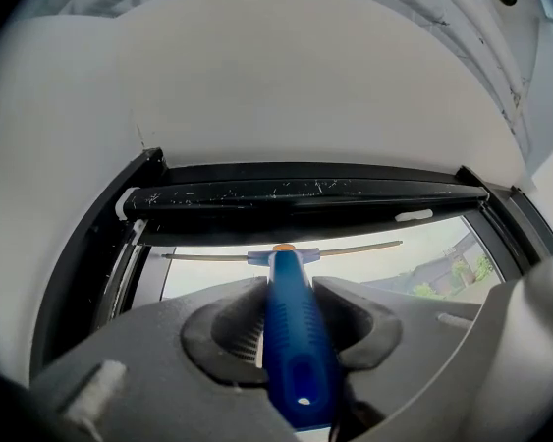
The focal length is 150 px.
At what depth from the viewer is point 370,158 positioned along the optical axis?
260 mm

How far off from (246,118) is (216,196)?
0.472ft

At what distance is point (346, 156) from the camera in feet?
0.845

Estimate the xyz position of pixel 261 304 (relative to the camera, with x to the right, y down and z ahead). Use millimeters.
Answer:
(-11, 61, 102)

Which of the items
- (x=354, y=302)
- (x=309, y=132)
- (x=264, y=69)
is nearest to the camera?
(x=354, y=302)

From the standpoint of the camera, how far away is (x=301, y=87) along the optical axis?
0.165 meters

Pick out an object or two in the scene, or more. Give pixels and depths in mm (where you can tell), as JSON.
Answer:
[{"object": "blade", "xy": [363, 248]}, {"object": "squeegee", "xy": [291, 335], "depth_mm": 74}]

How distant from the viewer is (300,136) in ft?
0.742

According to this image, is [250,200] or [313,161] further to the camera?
[313,161]

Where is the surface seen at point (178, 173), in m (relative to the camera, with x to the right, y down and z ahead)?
(-0.186, -0.085, 0.244)

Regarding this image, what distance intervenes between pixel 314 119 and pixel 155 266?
1.064 ft

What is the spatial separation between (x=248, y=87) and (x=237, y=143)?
9.4 cm

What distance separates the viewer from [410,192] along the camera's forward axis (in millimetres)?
163

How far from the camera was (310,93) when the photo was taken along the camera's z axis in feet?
0.561

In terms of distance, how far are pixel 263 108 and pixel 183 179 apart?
0.587ft

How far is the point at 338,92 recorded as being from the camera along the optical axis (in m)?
0.167

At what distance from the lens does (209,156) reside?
0.247 m

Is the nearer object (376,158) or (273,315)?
(273,315)
